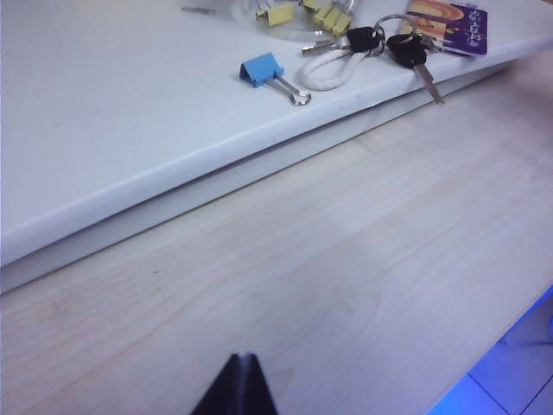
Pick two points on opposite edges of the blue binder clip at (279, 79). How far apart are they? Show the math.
Actual span ≈ 4.8 cm
Opposite edges: (247, 60), (310, 98)
Span in pixels = √((310 − 247)² + (98 − 60)²) = 74 px
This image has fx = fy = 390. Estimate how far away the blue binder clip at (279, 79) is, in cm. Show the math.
Depth = focal length × actual span ÷ span in pixels = 390 × 4.8 ÷ 74 = 25.3 cm
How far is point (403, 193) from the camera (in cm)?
28.4
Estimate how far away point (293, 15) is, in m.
0.318
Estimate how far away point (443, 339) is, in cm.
21.1
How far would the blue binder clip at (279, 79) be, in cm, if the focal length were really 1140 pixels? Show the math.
Depth = focal length × actual span ÷ span in pixels = 1140 × 4.8 ÷ 74 = 73.9 cm
